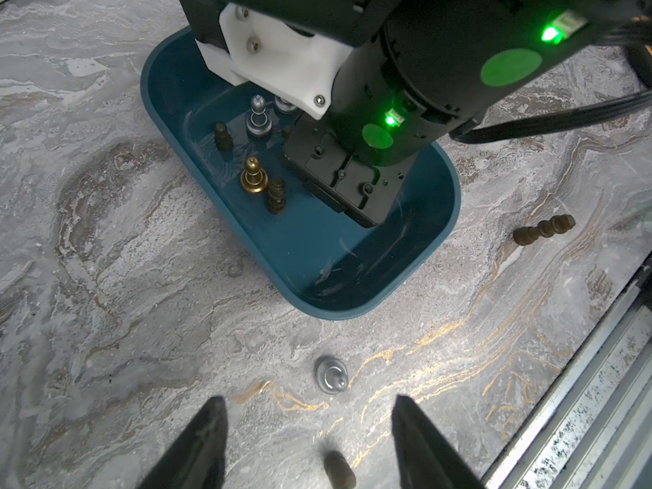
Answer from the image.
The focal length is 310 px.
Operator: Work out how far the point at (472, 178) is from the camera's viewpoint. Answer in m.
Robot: 0.324 meters.
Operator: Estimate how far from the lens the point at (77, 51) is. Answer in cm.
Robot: 28.1 centimeters.
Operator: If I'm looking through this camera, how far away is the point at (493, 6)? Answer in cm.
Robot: 7.5 centimeters.
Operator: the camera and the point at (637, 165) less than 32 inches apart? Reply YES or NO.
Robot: YES.
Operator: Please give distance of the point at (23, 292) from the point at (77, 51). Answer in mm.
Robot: 212 millimeters.
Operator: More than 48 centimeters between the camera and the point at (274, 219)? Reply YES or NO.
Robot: NO.
